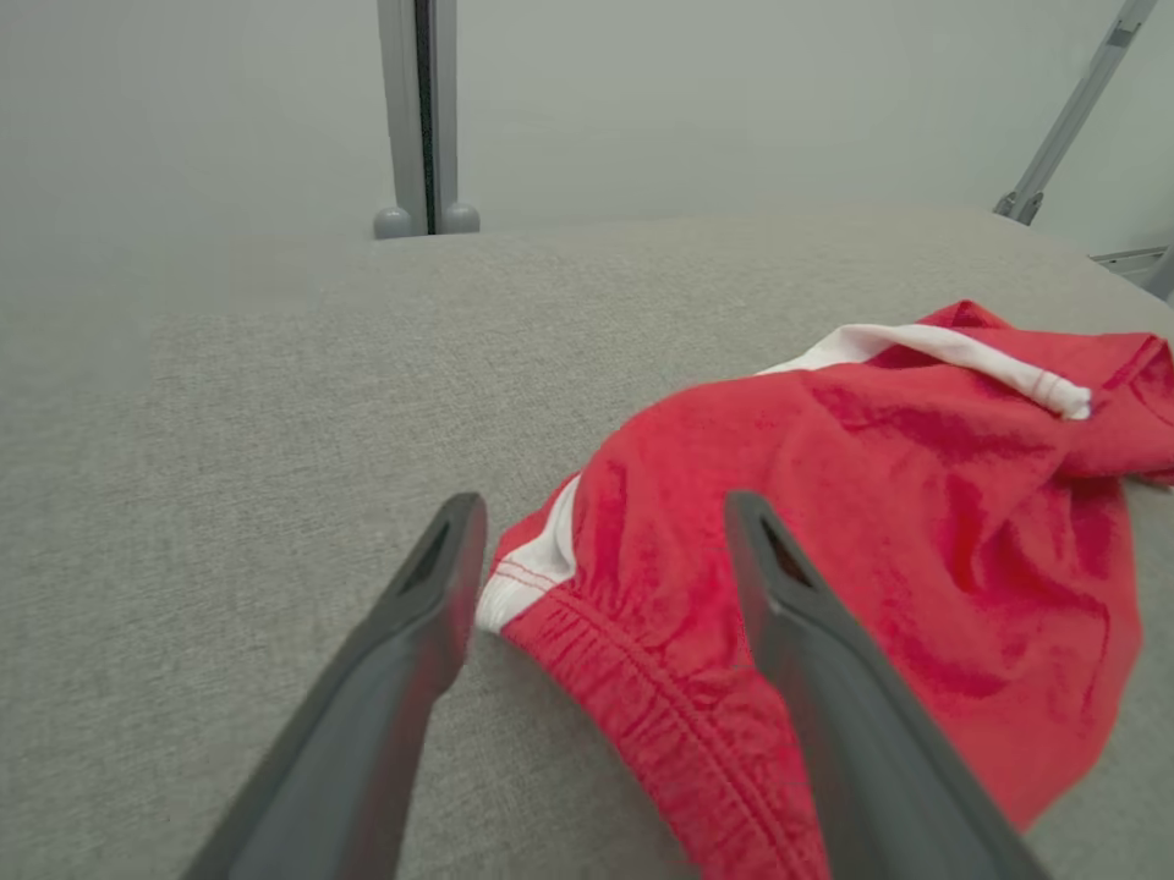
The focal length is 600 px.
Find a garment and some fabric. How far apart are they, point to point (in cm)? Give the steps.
Garment: at (938, 472), depth ≈ 19.5 cm
Fabric: at (144, 487), depth ≈ 18.8 cm
Offset across the image ≈ 25.6 cm
Depth offset = 19.5 - 18.8 = 0.7 cm
Distance = √(offset across the image² + depth offset²) = √(25.6² + 0.7²) = 25.6 cm
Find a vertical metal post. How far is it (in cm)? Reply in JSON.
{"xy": [1036, 172], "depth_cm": 99.2}
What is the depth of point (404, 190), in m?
0.622
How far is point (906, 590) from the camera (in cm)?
15.9
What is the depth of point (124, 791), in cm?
13.1
